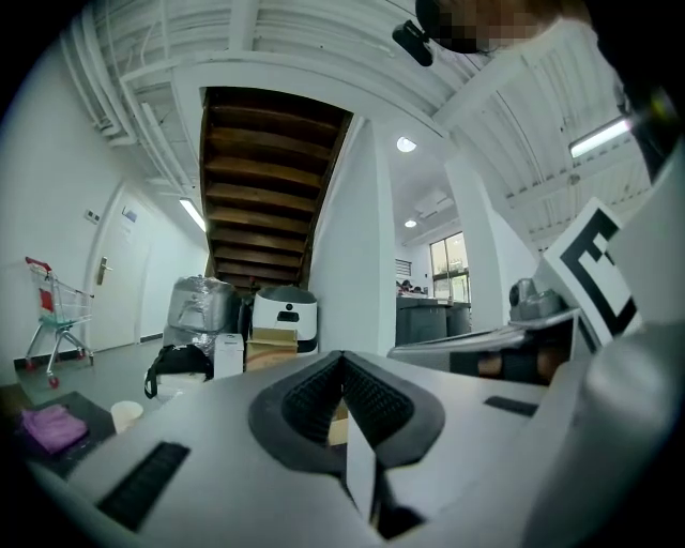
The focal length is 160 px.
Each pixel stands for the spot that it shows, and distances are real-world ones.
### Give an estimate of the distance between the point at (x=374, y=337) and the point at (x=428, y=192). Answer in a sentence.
As the crow flies, the point at (x=374, y=337) to the point at (x=428, y=192) is 6.1 meters.

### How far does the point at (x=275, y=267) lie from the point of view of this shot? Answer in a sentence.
From the look of it, the point at (x=275, y=267) is 2.2 meters from the camera.

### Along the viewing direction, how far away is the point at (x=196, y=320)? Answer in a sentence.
The point at (x=196, y=320) sits 0.9 meters from the camera.

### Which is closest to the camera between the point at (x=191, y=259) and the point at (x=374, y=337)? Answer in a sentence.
Between the point at (x=191, y=259) and the point at (x=374, y=337), the one more in the foreground is the point at (x=374, y=337).

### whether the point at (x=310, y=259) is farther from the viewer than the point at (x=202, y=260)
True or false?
false

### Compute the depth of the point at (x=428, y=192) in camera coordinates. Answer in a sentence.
The camera sees the point at (x=428, y=192) at a depth of 5.0 meters.

